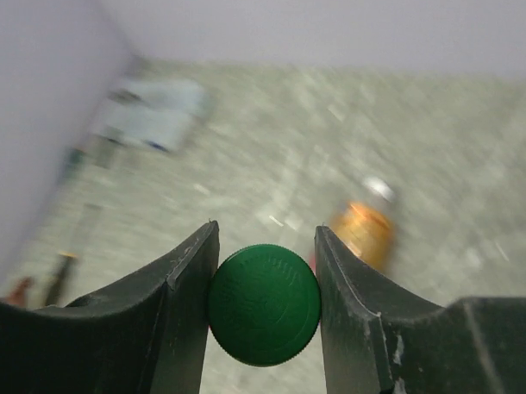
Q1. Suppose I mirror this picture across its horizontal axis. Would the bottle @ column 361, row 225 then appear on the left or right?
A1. right

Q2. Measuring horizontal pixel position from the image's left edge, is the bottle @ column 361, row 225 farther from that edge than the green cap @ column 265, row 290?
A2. yes

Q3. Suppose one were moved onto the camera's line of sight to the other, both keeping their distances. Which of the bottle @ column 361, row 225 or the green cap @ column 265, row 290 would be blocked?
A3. the bottle

